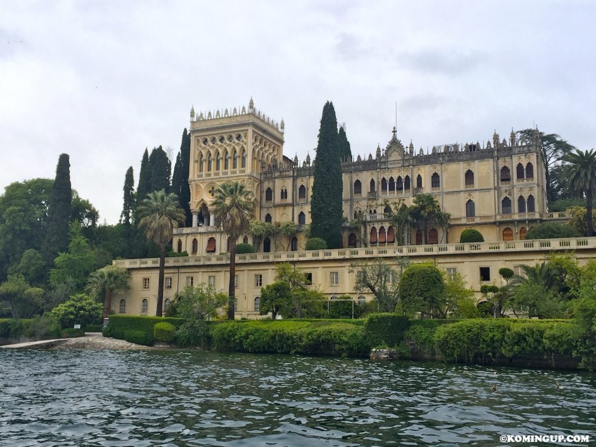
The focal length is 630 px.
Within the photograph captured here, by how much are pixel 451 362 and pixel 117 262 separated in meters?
44.2

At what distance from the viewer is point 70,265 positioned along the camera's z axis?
69625 mm

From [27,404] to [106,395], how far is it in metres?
2.90

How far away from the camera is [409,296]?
4356cm

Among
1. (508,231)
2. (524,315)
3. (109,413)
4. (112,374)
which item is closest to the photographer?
(109,413)

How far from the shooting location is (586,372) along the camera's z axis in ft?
102

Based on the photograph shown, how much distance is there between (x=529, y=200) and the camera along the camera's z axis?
67.8m

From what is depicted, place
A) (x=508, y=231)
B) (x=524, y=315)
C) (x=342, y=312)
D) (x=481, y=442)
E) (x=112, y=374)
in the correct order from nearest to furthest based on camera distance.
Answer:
(x=481, y=442), (x=112, y=374), (x=524, y=315), (x=342, y=312), (x=508, y=231)

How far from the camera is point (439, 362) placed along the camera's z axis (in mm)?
37562

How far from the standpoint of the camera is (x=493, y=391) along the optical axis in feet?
78.3

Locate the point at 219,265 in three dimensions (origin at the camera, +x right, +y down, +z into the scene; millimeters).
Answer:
(-8088, 4300, 65375)

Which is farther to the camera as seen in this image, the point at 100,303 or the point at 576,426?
the point at 100,303

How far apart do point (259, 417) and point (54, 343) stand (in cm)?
3985

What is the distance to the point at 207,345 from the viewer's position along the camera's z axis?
49812 mm

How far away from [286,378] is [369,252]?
1230 inches

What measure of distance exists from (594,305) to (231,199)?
35.3 meters

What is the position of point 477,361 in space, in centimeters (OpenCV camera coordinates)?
(1031, 794, 3634)

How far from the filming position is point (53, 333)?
2298 inches

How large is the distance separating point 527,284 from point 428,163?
1326 inches

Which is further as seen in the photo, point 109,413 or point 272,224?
point 272,224

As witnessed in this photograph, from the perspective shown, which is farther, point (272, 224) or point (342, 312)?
point (272, 224)

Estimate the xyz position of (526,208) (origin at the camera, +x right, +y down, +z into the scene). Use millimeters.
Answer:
(24393, -1585, 67562)

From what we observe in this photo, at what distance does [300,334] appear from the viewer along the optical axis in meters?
43.9
